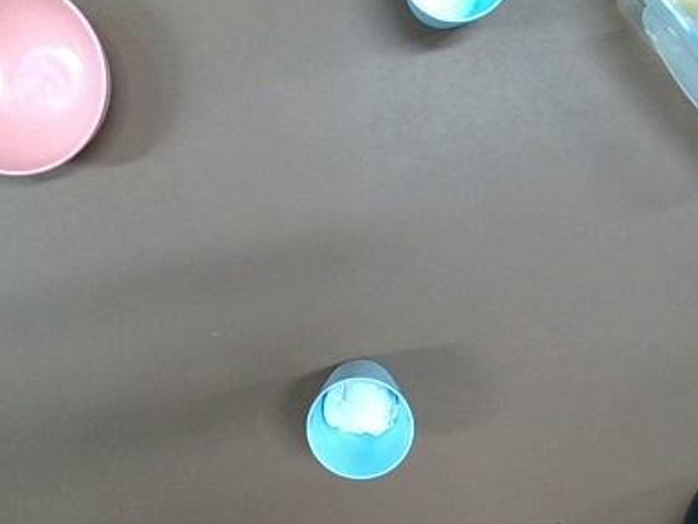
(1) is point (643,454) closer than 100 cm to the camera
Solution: yes
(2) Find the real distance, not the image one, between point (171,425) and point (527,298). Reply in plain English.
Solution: Taking depth into account, point (171,425) and point (527,298) are 31.1 cm apart.
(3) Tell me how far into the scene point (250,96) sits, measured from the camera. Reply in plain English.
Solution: Point (250,96) is at a depth of 54.0 cm.
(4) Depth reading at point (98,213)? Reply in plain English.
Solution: From where the picture was taken, point (98,213) is about 55.7 cm away.
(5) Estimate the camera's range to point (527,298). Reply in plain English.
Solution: From where the picture was taken, point (527,298) is about 55.5 cm away.
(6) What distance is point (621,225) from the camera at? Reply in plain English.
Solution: Looking through the camera, point (621,225) is about 54.5 cm away.
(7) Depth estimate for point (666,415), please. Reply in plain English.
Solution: Looking through the camera, point (666,415) is about 56.6 cm away.
